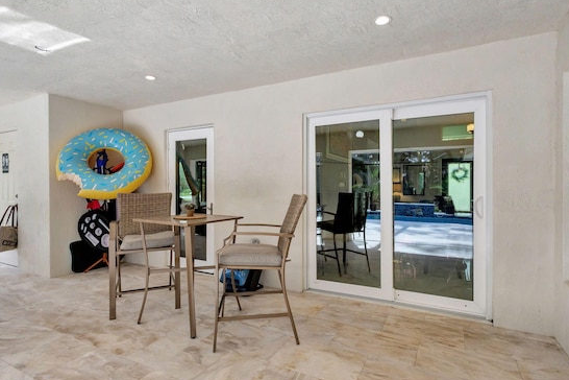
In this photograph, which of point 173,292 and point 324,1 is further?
point 173,292

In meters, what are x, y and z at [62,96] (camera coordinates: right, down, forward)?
(-2.99, -1.25, 4.28)

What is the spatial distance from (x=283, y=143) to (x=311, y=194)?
668 millimetres

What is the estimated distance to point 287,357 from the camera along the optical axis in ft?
7.14

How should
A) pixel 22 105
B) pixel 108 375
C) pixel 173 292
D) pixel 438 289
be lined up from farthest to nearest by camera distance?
pixel 22 105 > pixel 173 292 > pixel 438 289 > pixel 108 375

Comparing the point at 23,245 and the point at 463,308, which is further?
the point at 23,245

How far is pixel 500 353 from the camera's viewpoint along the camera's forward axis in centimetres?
219

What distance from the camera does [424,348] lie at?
2274 mm

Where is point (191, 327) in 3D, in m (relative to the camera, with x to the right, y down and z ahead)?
(-0.73, 1.08, 2.47)

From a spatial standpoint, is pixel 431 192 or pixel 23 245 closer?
pixel 431 192

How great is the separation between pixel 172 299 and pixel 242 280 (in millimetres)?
767

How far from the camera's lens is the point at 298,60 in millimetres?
3002

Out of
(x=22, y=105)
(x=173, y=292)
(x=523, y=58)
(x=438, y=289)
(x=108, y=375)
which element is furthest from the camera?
(x=22, y=105)

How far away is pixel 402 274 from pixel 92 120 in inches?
184

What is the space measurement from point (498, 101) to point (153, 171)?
4.33 metres

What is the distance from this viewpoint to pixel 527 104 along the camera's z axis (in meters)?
2.50

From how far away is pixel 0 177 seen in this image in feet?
16.5

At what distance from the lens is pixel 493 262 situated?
2.63 metres

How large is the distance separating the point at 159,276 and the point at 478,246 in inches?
150

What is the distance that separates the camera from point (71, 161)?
4.02m

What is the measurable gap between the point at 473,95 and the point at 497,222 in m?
1.13

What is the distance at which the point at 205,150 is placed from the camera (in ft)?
14.3

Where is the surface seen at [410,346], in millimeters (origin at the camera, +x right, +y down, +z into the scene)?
(941, 1165, 2306)
